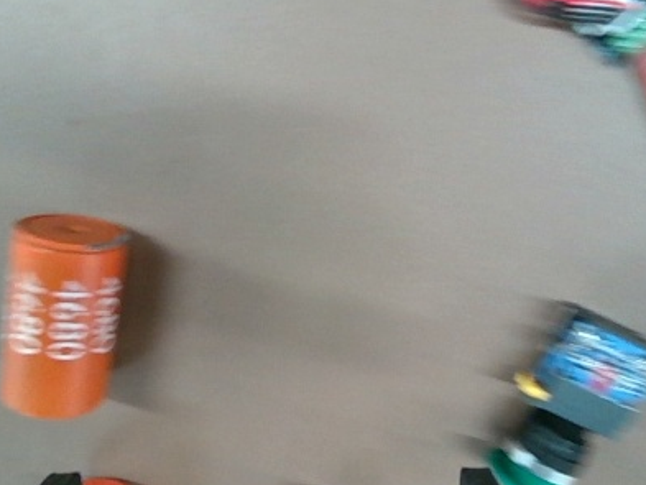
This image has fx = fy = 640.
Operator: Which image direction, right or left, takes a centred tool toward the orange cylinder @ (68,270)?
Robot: left
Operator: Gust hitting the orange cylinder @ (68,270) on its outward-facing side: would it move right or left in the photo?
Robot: right
